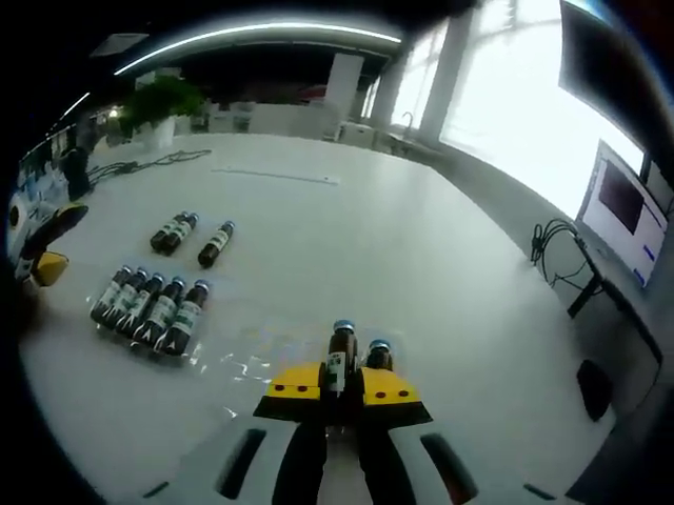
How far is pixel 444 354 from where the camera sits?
0.17m

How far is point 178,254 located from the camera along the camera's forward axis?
0.19 metres

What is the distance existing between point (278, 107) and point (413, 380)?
4.491ft

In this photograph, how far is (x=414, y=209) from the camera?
1.410 ft

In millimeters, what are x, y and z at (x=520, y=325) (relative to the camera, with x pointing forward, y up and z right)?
(215, -86, 223)

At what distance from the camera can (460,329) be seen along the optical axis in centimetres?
19.6

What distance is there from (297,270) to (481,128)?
5.112ft

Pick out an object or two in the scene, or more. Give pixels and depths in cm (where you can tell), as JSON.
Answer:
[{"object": "upright blue-capped bottle", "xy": [338, 360], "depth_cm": 10.7}, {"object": "clear plastic sheet", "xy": [252, 359]}, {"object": "clear box", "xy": [105, 325]}, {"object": "long strip", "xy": [276, 177], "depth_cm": 42.0}, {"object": "single bottle", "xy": [217, 244], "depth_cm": 20.0}, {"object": "white table", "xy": [349, 242], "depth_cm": 27.8}]

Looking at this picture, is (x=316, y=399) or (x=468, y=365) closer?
(x=316, y=399)

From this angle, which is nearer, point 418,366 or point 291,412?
point 291,412

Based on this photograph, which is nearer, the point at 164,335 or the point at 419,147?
the point at 164,335

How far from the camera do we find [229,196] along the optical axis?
31.8 centimetres

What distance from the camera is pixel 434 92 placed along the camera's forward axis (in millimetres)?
1738

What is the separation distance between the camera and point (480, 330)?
0.654 ft

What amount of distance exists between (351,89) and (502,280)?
479.3 centimetres

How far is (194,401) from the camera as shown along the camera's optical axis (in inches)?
3.73

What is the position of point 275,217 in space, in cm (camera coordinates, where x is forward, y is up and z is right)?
(29.2, 5.7, -10.0)

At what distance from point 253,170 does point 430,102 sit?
231.0 cm
